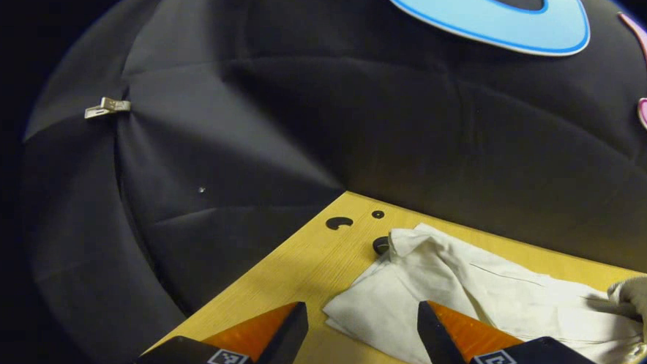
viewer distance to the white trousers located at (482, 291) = 8.0 inches
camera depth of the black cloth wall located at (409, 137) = 12.8 inches
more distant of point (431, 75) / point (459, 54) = Point (431, 75)
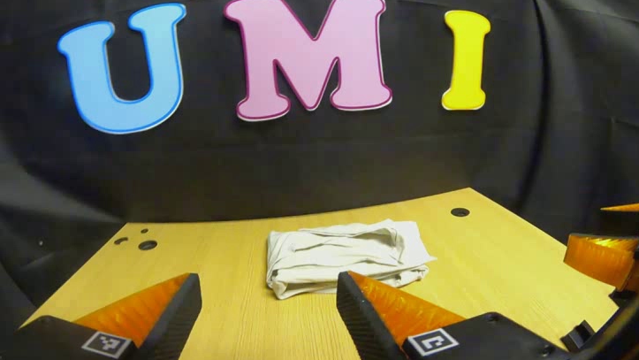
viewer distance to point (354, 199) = 29.7 inches
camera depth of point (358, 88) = 23.3 inches
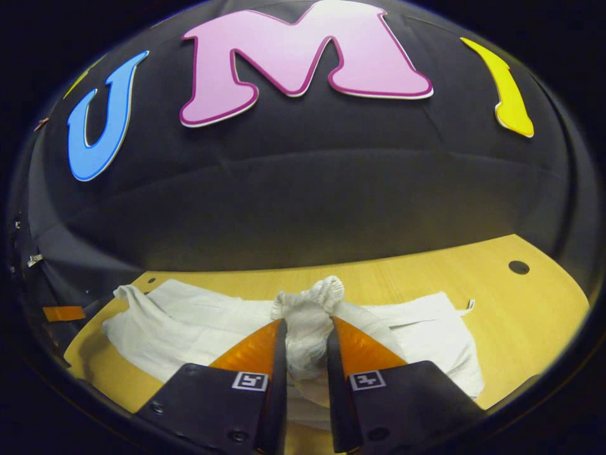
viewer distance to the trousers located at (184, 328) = 10.9 inches
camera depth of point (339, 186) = 11.5 inches
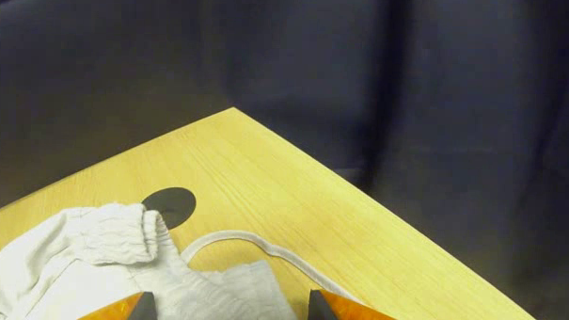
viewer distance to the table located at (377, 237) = 7.9 inches
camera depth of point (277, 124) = 16.1 inches
